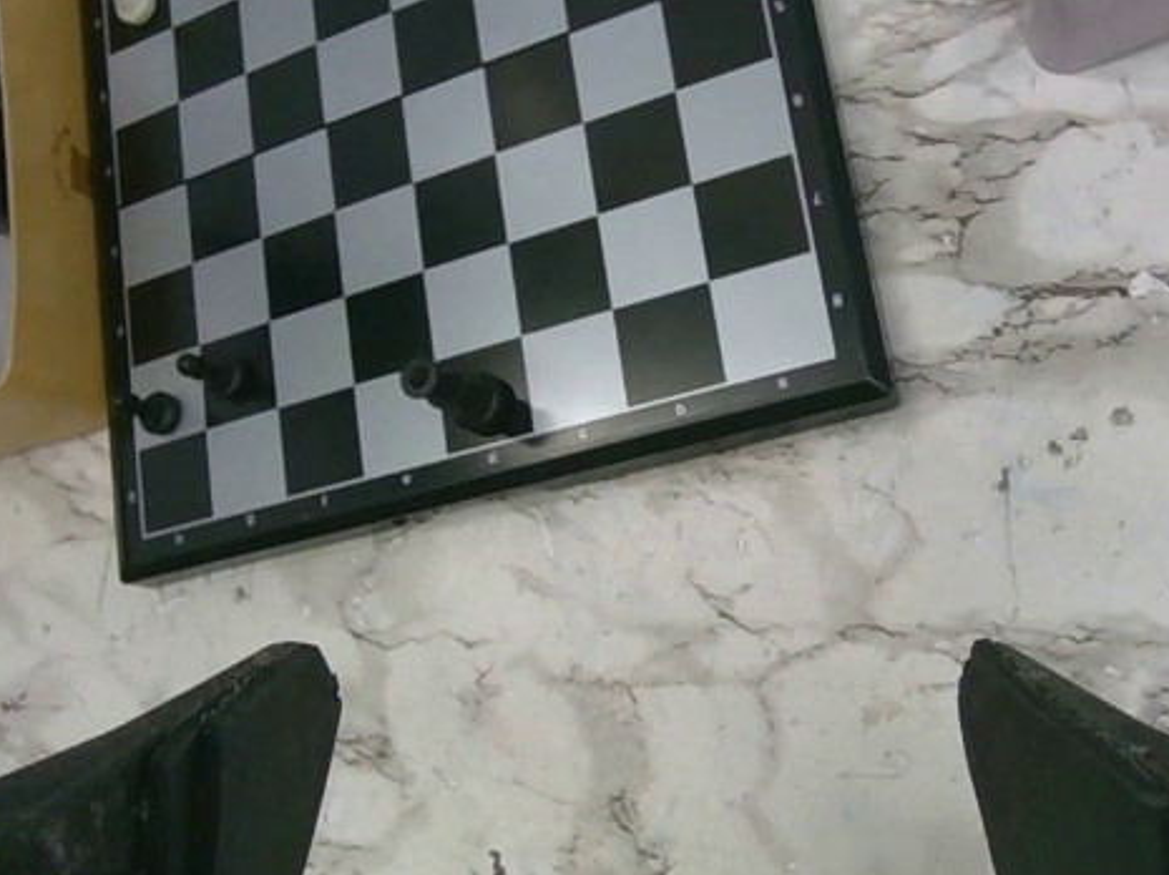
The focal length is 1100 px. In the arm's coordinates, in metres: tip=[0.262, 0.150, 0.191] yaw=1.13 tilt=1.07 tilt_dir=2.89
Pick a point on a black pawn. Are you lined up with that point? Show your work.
Black pawn: at (471, 396)
Spot straight below the gripper: (872, 688)
Error right in the picture ≈ -0.115 m
Error up in the picture ≈ 0.092 m
Picture right, in the arm's axes = (cos(yaw), sin(yaw)) = (cos(1.13), sin(1.13)) = (0.427, 0.904)
Picture up, in the arm's axes = (-sin(yaw), cos(yaw)) = (-0.904, 0.427)
Move = error right × picture right + error up × picture up = -0.115 × (0.427, 0.904) + 0.092 × (-0.904, 0.427) = (-0.132, -0.065) m
New position = tip + move = (0.262, 0.150) + (-0.132, -0.065) = (0.130, 0.085) m
Length of the move = √((-0.132)² + (-0.065)²) = 0.147 m
Lined up (within 0.02 m)? 0.147 ≥ 0.02, so no
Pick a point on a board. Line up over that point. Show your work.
Board: at (471, 142)
Spot straight below the gripper: (872, 688)
Error right in the picture ≈ -0.119 m
Error up in the picture ≈ 0.180 m
Picture right, in the arm's axes = (cos(yaw), sin(yaw)) = (cos(1.13), sin(1.13)) = (0.427, 0.904)
Picture up, in the arm's axes = (-sin(yaw), cos(yaw)) = (-0.904, 0.427)
Move = error right × picture right + error up × picture up = -0.119 × (0.427, 0.904) + 0.180 × (-0.904, 0.427) = (-0.214, -0.031) m
New position = tip + move = (0.262, 0.150) + (-0.214, -0.031) = (0.048, 0.119) m
Length of the move = √((-0.214)² + (-0.031)²) = 0.216 m
Lined up before the move (within 0.02 m)? 0.216 ≥ 0.02, so no
